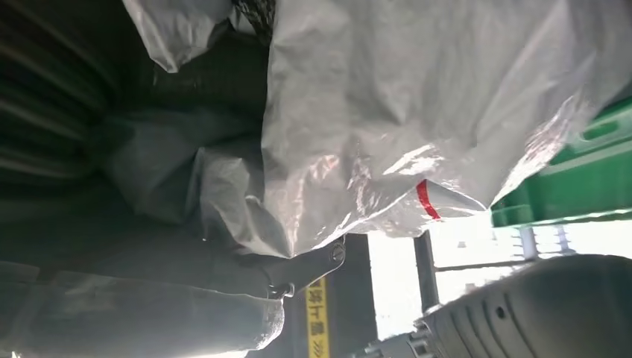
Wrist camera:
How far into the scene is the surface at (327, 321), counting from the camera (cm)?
31
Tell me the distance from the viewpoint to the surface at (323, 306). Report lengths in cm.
32
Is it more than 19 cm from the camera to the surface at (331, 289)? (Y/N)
Y
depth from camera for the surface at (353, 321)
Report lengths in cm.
32
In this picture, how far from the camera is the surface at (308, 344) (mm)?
303
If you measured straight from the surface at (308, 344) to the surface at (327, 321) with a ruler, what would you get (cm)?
3
